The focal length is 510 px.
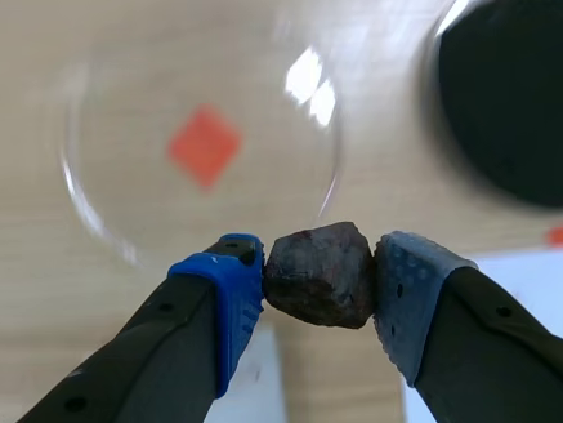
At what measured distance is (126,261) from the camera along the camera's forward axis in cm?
15.9

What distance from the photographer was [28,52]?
0.159 m

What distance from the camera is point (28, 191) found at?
157 mm

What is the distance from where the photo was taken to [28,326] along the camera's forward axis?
0.512ft

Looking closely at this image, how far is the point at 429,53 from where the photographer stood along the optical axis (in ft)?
0.560

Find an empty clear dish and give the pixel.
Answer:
[142,107]

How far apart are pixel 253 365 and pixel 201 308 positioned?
0.192 ft

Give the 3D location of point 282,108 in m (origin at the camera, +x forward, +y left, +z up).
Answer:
(0.166, 0.000, 0.033)

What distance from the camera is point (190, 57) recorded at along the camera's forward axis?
164 millimetres

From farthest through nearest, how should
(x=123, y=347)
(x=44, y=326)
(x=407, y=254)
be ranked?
1. (x=44, y=326)
2. (x=407, y=254)
3. (x=123, y=347)

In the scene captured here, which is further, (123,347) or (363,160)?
(363,160)

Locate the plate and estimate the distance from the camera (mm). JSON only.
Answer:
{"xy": [147, 132], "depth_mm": 161}

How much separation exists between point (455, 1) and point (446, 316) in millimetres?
119

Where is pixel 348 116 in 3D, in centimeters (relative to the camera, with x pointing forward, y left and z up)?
(16.8, -2.2, 3.0)

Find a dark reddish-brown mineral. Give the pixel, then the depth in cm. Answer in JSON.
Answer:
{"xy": [321, 267], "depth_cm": 11.7}

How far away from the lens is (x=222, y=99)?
164mm

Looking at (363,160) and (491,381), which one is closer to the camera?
(491,381)

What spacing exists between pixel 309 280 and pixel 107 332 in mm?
78

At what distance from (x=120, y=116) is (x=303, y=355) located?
0.096m

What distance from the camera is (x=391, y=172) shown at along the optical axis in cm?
16.9
